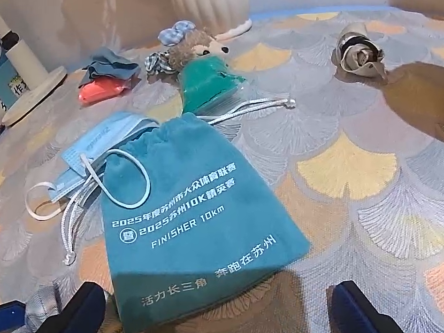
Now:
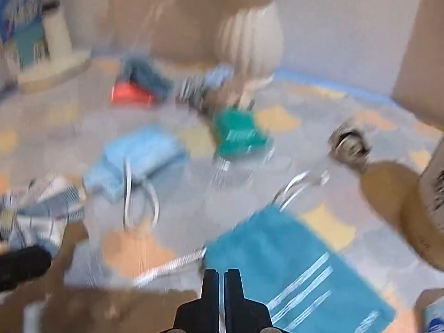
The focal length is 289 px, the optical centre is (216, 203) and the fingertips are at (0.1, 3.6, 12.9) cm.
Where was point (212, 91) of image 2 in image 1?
[172, 51]
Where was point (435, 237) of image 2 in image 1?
out of view
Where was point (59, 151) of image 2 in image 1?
[38, 172]
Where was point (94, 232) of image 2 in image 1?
[72, 247]
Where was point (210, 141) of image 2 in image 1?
[181, 102]
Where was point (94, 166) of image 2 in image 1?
[63, 174]
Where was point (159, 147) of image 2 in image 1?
[123, 130]
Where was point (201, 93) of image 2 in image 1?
[165, 58]
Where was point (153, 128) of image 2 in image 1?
[121, 113]
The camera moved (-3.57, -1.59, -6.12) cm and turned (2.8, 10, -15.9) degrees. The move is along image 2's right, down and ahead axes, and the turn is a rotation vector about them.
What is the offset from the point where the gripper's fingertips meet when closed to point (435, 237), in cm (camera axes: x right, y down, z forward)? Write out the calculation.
In image 1: out of view, so can't triangulate
Estimated depth ≈ 18.1 cm
Right of the camera ≈ 17.5 cm
Down from the camera ≈ 2.7 cm
Offset = (right, down, depth) - fingertips = (17.5, 2.7, 18.1) - (0.1, 3.6, 12.9) = (17.4, -0.9, 5.2) cm
Is that point where the fingertips would close? no
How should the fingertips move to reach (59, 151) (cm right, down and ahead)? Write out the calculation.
In image 1: (38, 172)
Lens distortion: too large to triangulate
Estimated depth ≈ 28.1 cm
Right of the camera ≈ -17.3 cm
Down from the camera ≈ -5.7 cm
Offset = (right, down, depth) - fingertips = (-17.3, -5.7, 28.1) - (0.1, 3.6, 12.9) = (-17.4, -9.3, 15.2) cm
Is that point where the fingertips would close? no
